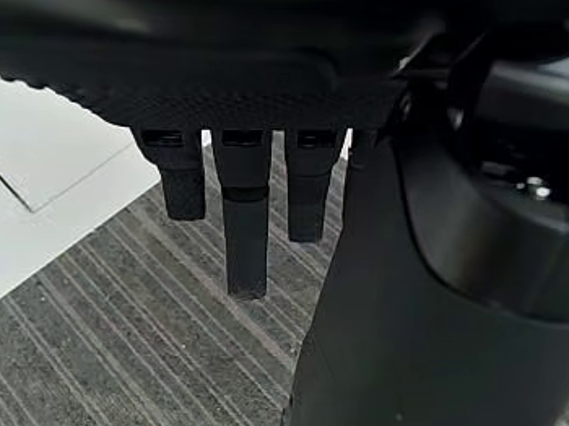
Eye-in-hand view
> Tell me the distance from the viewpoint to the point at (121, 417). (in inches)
20.5 inches
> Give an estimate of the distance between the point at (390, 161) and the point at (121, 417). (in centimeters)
53.9 centimeters
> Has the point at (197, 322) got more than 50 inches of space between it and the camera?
no
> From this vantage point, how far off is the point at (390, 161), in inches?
2.6 inches
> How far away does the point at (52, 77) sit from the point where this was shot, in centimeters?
6.5 centimeters
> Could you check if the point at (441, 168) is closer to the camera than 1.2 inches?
no
